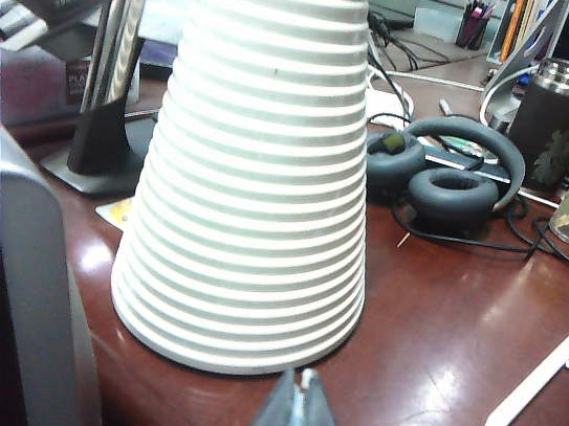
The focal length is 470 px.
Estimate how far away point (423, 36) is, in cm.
167.6
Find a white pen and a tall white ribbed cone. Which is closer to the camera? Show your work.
White pen: pixel (534, 385), depth ≈ 30.3 cm
Tall white ribbed cone: pixel (253, 154), depth ≈ 23.8 cm
Depths: 23.8 < 30.3
Closer: tall white ribbed cone
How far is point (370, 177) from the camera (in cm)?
47.0
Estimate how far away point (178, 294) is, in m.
0.261
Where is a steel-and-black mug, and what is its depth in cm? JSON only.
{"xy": [550, 122], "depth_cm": 55.7}
